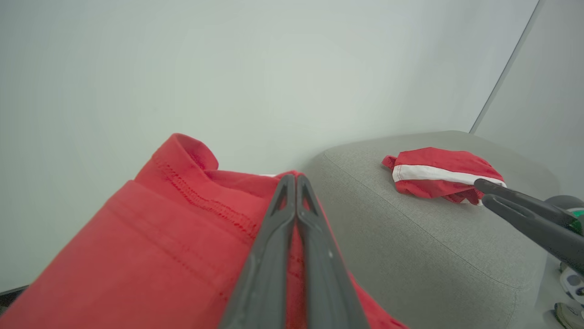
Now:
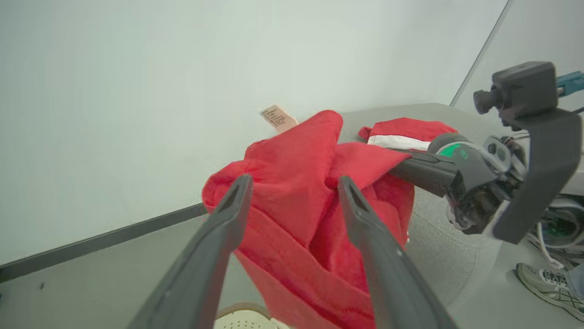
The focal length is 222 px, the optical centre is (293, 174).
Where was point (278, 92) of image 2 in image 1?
[301, 122]
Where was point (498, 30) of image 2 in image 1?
[517, 60]
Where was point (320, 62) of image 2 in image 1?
[342, 93]
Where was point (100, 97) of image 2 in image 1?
[137, 125]
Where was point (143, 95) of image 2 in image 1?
[176, 124]
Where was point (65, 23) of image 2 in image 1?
[112, 58]
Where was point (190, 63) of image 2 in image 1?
[222, 95]
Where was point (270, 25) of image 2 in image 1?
[296, 60]
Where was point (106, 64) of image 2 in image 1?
[145, 95]
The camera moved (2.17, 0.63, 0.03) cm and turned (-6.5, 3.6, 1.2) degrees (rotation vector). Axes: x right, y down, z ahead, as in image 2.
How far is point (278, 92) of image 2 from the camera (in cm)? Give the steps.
Same point in image 1: (301, 122)
Lens distortion: small
Without the rotation = (301, 122) rotated by (6.5, -3.6, -1.2) degrees = (286, 95)
Parallax in x = 286 - 278 = 8 px, too small to triangulate
Depth by eye: about 62.4 cm
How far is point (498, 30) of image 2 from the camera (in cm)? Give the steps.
Same point in image 1: (517, 60)
Lens distortion: too large to triangulate
Depth by eye: about 113.5 cm
